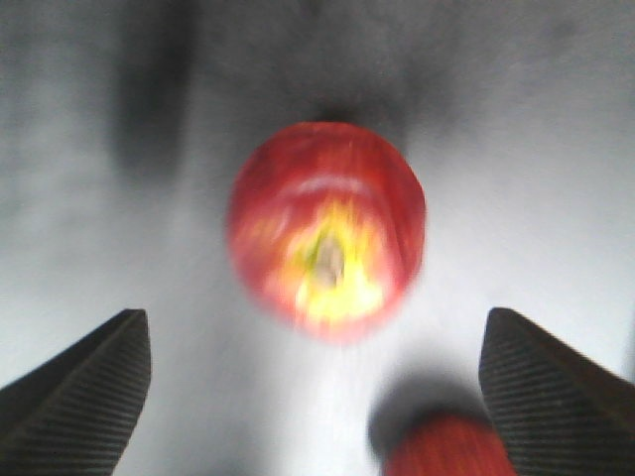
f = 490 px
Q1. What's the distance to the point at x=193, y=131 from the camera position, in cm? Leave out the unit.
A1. 20.2

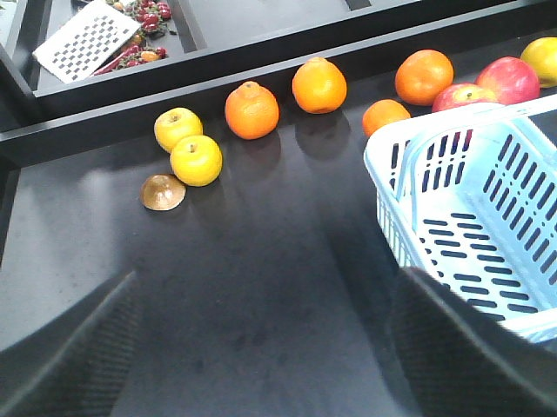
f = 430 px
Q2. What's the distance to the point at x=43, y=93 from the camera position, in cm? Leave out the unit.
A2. 80.7

